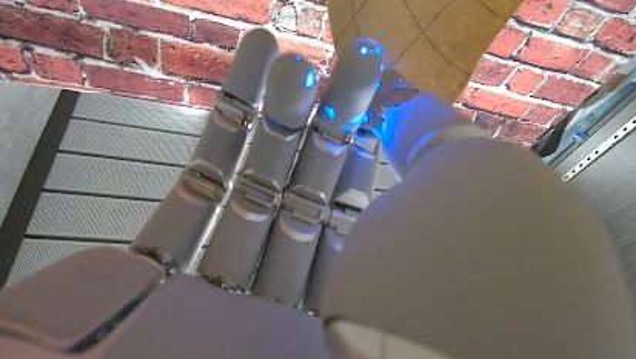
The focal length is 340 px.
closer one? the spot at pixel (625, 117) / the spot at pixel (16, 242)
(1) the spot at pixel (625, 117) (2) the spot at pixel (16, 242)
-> 2
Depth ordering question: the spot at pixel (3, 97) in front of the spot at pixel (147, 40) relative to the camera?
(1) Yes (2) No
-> 2
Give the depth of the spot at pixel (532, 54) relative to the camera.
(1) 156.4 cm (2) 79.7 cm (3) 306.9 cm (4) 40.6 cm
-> 2
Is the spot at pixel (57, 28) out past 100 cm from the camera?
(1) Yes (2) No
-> 2
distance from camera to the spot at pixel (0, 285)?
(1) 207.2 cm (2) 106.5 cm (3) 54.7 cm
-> 2
